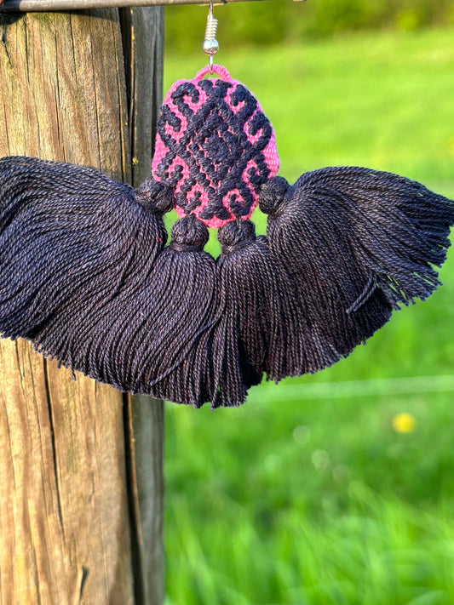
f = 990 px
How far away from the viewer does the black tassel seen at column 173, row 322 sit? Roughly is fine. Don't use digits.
Nine inches.
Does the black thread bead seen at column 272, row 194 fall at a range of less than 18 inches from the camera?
Yes.
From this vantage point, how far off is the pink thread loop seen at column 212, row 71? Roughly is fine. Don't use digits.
Nine inches.
